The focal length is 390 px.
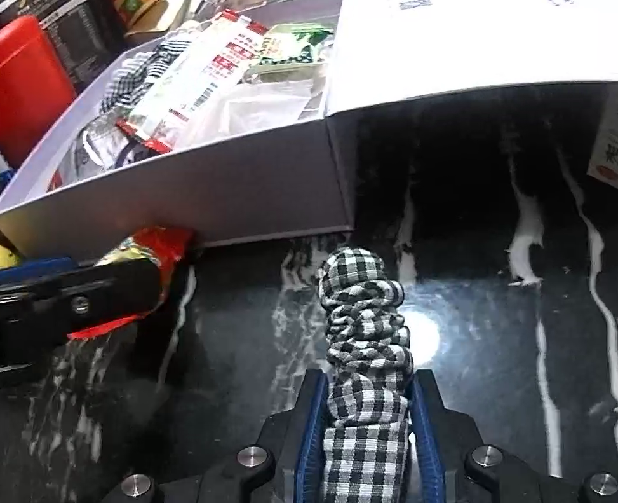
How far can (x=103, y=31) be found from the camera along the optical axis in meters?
0.314

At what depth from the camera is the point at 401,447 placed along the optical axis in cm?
9.1

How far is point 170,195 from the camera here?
16.6 centimetres

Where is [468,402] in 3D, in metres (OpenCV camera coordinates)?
(0.052, 0.050, 0.115)

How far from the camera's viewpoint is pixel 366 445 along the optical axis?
0.092 metres

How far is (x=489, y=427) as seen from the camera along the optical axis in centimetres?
10.7

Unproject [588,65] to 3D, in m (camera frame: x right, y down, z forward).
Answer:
(0.099, -0.072, 0.105)

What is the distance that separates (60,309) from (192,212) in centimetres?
9.0

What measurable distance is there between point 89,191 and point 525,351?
0.198 meters

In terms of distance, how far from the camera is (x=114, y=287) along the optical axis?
11.5cm

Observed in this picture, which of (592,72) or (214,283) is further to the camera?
(214,283)

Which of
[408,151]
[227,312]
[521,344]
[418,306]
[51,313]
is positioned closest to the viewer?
[51,313]

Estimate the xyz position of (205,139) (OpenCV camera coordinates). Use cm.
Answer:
(-5.0, -5.3, 17.7)

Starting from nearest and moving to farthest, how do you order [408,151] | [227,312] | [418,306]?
[418,306], [227,312], [408,151]

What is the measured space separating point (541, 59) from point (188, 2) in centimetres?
36.6

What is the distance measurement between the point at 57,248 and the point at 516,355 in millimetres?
246

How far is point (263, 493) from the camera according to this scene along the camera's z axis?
0.225ft

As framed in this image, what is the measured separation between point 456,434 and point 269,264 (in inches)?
4.51

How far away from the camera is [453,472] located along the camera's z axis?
0.224ft

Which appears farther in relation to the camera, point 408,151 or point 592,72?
point 408,151

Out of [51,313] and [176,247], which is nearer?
[51,313]

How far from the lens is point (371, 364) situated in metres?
0.103

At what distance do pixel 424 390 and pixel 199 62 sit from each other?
0.259 metres
